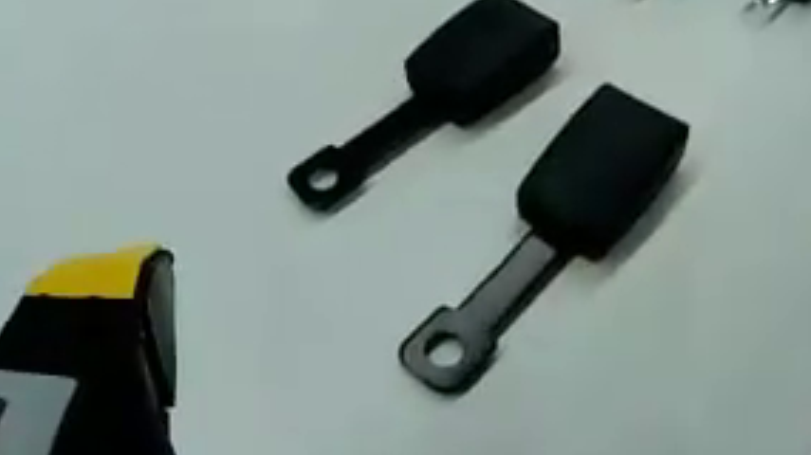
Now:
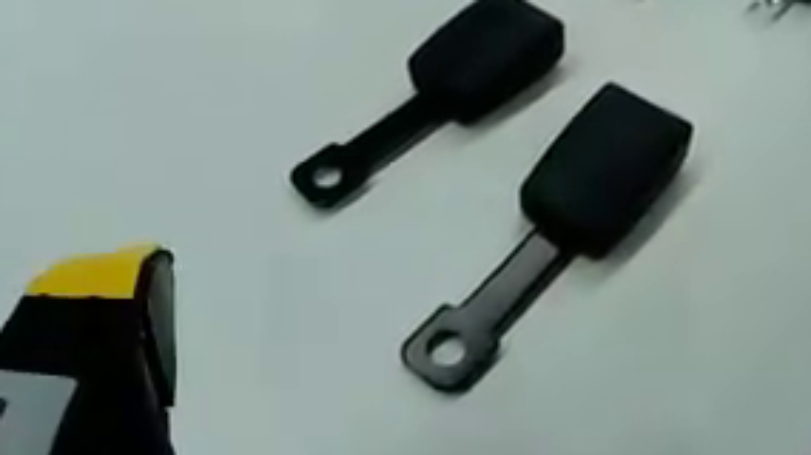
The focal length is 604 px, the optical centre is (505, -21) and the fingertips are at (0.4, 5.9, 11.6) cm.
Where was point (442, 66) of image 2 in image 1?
[438, 68]
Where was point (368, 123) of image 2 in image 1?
[364, 125]
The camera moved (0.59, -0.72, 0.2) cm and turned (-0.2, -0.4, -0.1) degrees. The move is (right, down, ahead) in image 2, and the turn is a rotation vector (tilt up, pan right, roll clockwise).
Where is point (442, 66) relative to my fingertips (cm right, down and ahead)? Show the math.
Match in image 1: (438, 68)
Lens distortion: too large to triangulate
Depth ≈ 29.3 cm
Right of the camera = (x - centre x) * depth / focal length = (442 - 505) * 29.3 / 604 = -3.1 cm
Down from the camera = (y - centre y) * depth / focal length = (66 - (-21)) * 29.3 / 604 = 4.2 cm
From the fingertips = (right, down, depth) - fingertips = (-3.1, 4.2, 29.3) - (0.4, 5.9, 11.6) = (-3.5, -1.7, 17.7) cm
Would closing now pinch that exact spot? no
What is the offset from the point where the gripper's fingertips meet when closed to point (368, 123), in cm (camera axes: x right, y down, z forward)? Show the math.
Match in image 1: (364, 125)
Lens distortion: small
Corrected for the turn = (364, 125) rotated by (0.2, 0.4, 0.1) degrees = (368, 122)
Disparity in y = 122 - 123 = -1 px, too small to triangulate
Depth ≈ 29.1 cm
Right of the camera ≈ -6.9 cm
Down from the camera ≈ 7.2 cm
From the fingertips = (right, down, depth) - fingertips = (-6.9, 7.2, 29.1) - (0.4, 5.9, 11.6) = (-7.3, 1.3, 17.5) cm
Would closing now pinch that exact spot? no
